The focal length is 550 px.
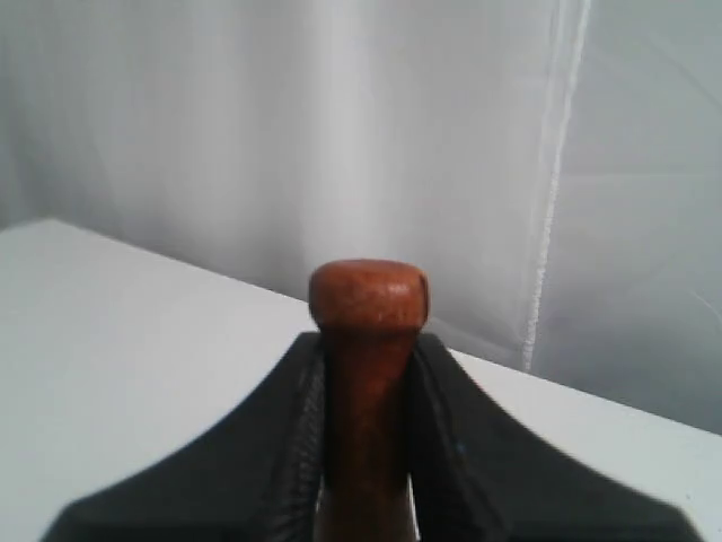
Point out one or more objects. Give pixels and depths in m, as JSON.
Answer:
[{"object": "pestle", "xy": [369, 296], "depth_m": 0.105}]

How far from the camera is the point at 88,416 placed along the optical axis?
404 millimetres

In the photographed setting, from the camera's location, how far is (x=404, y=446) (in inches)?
2.87

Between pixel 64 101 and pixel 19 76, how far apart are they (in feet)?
0.445

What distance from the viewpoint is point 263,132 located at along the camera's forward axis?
25.20 inches

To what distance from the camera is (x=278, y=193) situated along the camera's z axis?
2.166 feet

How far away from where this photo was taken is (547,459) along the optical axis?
7.1cm

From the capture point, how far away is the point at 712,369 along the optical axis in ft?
1.442

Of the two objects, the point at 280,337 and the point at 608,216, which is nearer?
the point at 608,216

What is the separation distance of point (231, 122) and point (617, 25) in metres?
0.426

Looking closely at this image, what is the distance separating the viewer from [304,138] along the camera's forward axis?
60.7 centimetres

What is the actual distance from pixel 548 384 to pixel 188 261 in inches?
22.40

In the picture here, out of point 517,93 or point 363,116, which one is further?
point 363,116

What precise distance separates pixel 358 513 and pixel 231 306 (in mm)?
485

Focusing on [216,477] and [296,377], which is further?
[296,377]

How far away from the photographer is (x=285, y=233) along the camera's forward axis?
2.216 feet

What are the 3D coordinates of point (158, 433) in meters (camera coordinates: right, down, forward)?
(-0.137, 0.126, 0.382)

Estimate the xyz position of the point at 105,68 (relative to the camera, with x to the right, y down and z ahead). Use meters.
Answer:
(-0.355, -0.251, 0.783)
